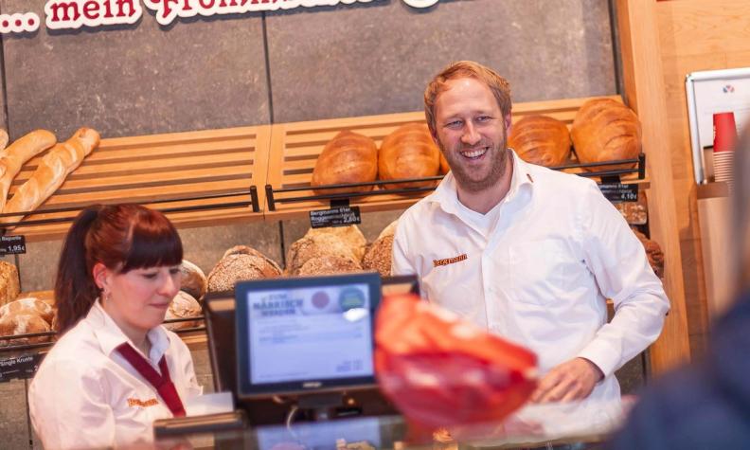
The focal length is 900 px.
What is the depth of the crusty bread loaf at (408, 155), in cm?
302.3
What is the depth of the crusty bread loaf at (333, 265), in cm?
301.2
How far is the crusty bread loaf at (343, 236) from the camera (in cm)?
323.8
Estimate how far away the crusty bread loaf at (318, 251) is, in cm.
311.9
